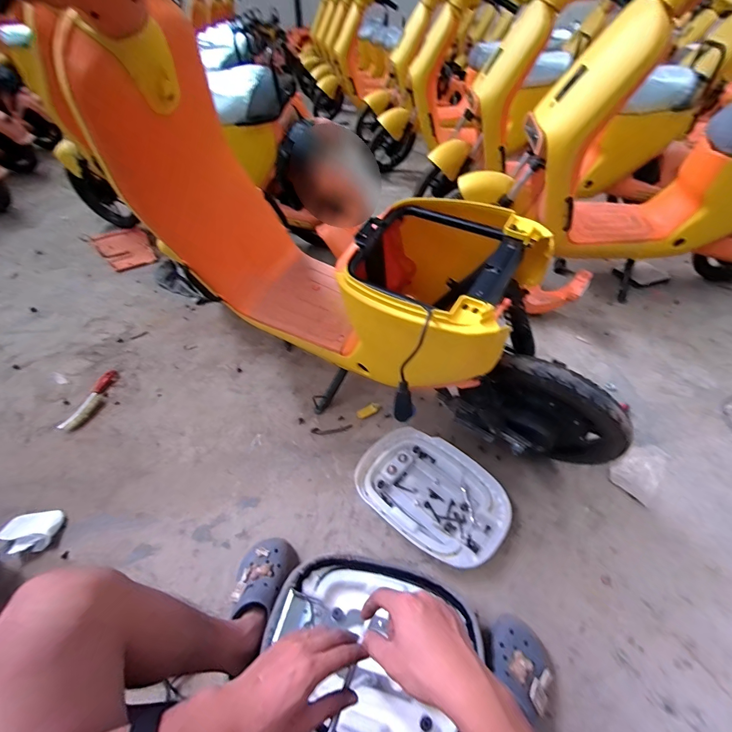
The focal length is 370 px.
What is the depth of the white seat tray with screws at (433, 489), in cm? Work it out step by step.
Opposite edges: (372, 445), (499, 547)
Real size: about 40.2 cm
Size in pixels = sqrt((499 - 372)^2 + (547 - 445)^2) = 163 px
Distance from the camera = focal length * real size / size in pixels = 370 * 40.2 / 163 = 91.3 cm
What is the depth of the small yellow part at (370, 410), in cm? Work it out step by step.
Opposite edges: (357, 417), (379, 405)
Real size: about 7.7 cm
Size in pixels = sqrt((379 - 357)^2 + (417 - 405)^2) = 25 px
Distance from the camera = focal length * real size / size in pixels = 370 * 7.7 / 25 = 114.0 cm
